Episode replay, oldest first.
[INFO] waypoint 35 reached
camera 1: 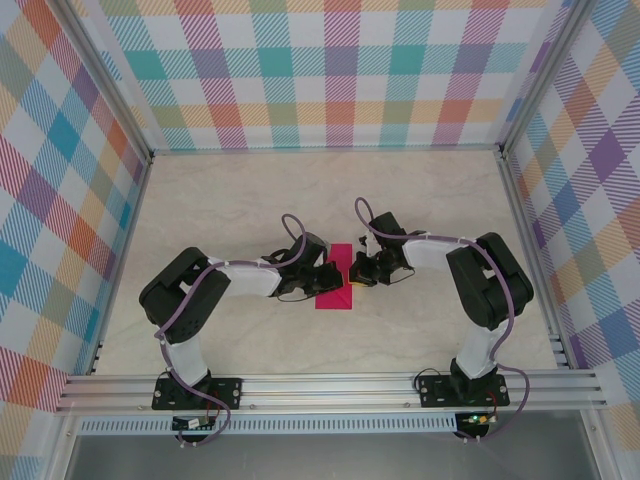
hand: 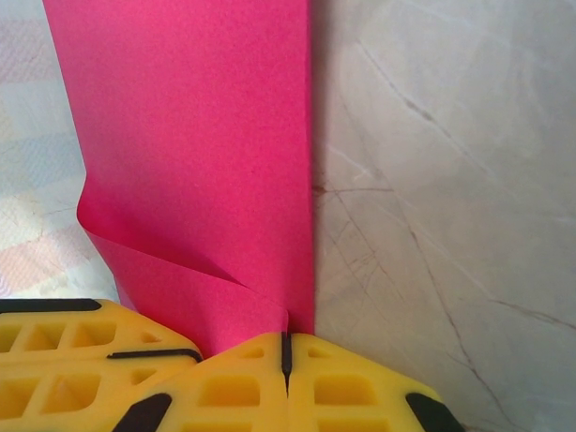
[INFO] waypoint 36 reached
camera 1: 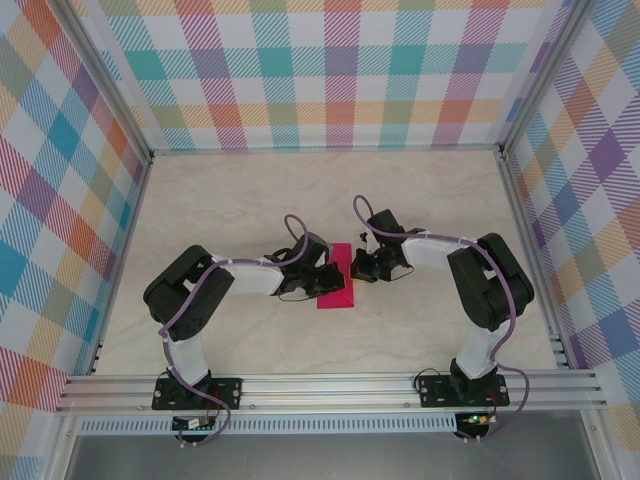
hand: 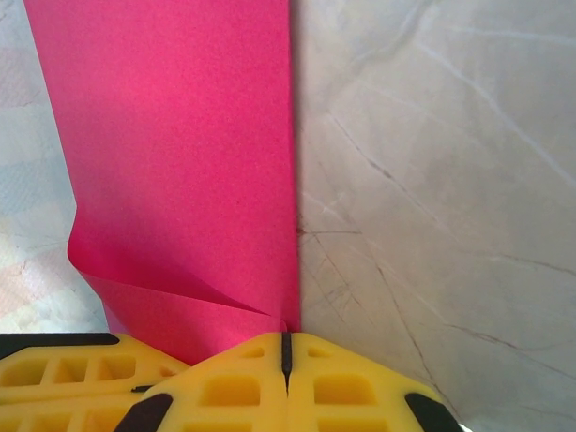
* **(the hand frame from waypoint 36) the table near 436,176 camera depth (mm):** 63
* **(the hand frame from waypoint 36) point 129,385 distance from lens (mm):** 103
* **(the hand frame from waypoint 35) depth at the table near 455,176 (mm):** 56
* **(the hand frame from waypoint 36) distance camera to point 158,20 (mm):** 83
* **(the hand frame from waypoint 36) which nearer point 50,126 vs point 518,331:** point 518,331
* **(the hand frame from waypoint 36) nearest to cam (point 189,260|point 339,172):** point 339,172
